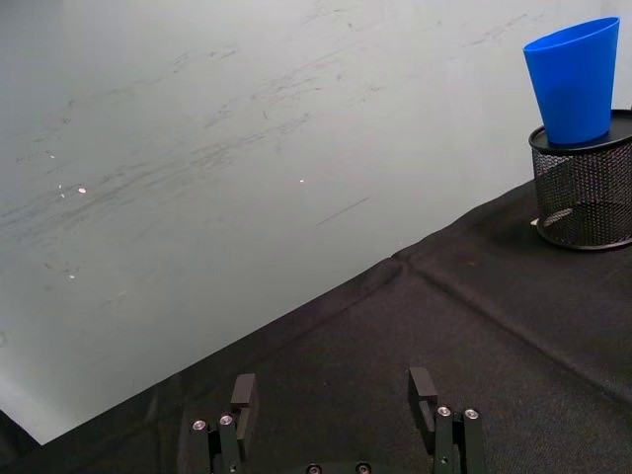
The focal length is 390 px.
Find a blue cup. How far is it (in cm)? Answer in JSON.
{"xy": [575, 80], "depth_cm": 29.0}
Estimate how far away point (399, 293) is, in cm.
38.3
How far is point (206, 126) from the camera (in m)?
0.610
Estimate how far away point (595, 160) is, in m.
0.301
